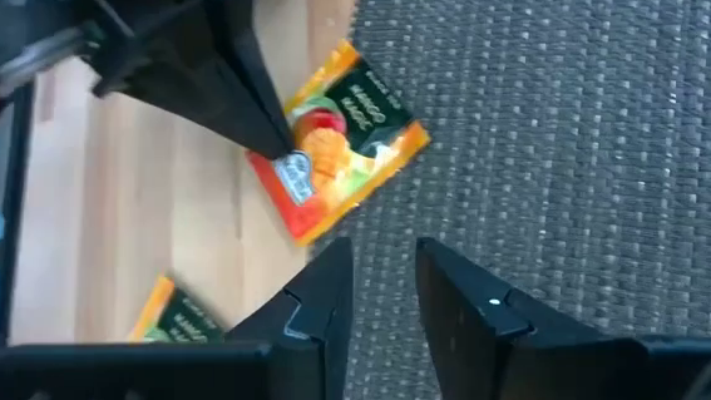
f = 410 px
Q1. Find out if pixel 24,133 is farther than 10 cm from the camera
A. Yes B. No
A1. A

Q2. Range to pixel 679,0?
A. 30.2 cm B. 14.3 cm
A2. B

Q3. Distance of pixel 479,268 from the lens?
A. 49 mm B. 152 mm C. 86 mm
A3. C

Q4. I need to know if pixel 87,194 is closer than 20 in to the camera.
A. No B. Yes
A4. B

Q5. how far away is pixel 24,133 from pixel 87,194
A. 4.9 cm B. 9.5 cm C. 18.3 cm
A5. B

